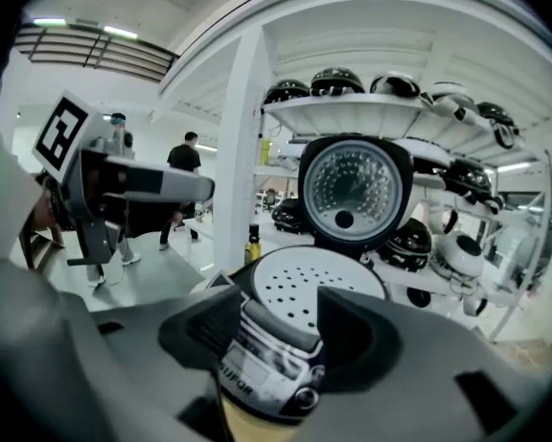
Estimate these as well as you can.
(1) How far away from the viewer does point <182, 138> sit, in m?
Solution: ~3.32m
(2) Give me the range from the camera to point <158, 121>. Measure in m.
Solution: ~2.63m
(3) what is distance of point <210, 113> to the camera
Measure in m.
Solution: ~2.61m
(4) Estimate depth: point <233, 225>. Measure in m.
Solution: ~0.97m
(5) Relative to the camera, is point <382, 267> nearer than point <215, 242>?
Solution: yes
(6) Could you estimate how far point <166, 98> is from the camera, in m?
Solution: ~1.59m
